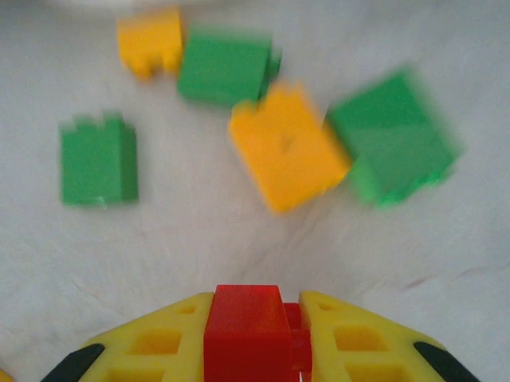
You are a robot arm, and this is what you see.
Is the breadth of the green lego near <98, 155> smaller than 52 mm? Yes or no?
Yes.
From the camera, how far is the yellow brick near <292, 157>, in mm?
117 mm.
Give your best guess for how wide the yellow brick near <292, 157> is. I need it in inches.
1.3 in.
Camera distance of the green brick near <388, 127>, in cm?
11.2 cm.
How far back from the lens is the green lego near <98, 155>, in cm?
14.7 cm.
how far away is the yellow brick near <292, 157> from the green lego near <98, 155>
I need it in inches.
3.6 in.
